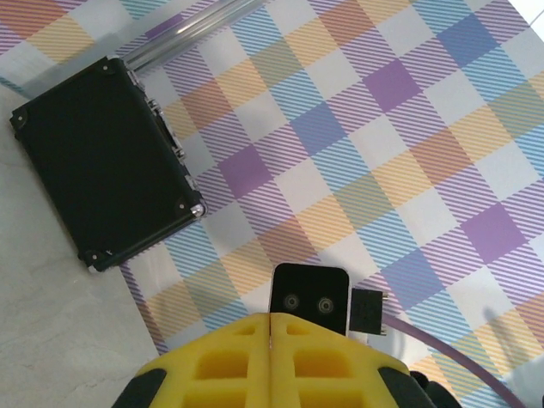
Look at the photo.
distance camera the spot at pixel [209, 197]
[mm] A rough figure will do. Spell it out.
Seven hundred five millimetres.
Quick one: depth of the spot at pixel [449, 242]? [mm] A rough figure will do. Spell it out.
Six hundred forty-one millimetres.
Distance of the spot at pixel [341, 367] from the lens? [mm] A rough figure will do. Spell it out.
Seventy-one millimetres.
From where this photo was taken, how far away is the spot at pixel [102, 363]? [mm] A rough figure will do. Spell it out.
Four hundred fifty-eight millimetres.
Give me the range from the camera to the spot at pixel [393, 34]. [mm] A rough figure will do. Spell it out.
Seven hundred thirteen millimetres.
